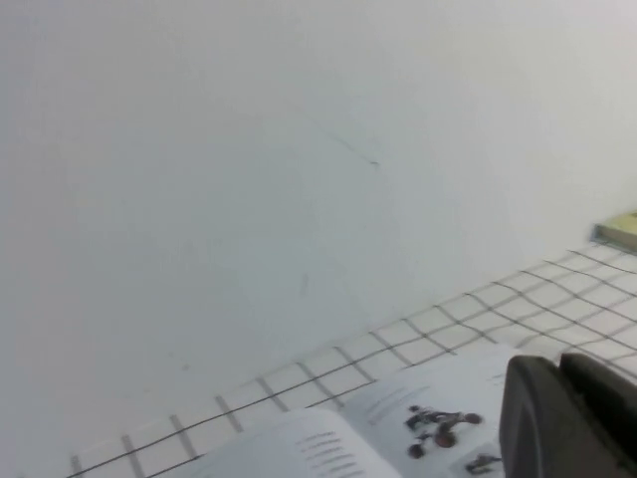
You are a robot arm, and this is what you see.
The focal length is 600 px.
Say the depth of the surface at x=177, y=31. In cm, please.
50.7 cm
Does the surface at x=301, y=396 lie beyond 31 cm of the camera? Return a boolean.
True
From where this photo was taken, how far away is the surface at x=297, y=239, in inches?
24.5 in
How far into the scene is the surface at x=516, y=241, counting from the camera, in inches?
30.9 in
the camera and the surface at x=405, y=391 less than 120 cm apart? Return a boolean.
True
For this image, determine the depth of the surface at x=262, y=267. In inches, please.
24.1 in
